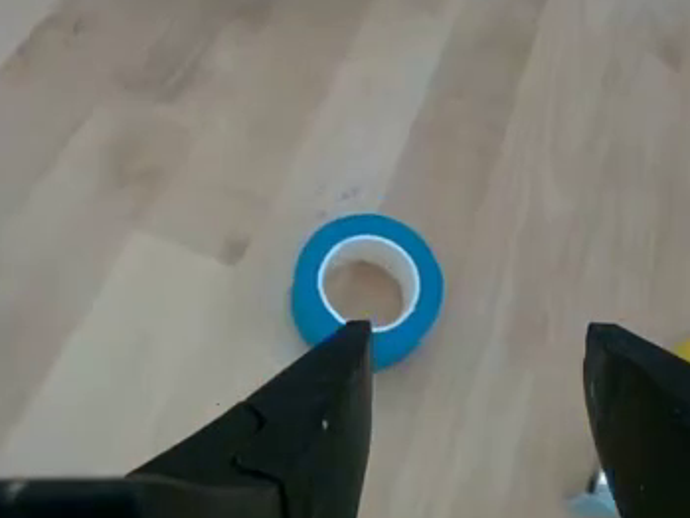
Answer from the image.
**Question:** What's the camera depth reading for point x=671, y=275?
1: 60.6cm 2: 8.2cm 3: 16.0cm 4: 31.1cm
**Answer:** 4

**Question:** please estimate depth for point x=542, y=337
1: 53.9cm 2: 28.9cm 3: 15.5cm
**Answer:** 2

**Question:** Point x=321, y=220 is how far from the camera?
1: 6.3cm 2: 29.9cm 3: 13.7cm
**Answer:** 2

**Question:** At what distance from the camera does point x=188, y=141 appear?
1: 30.7cm 2: 49.3cm
**Answer:** 1

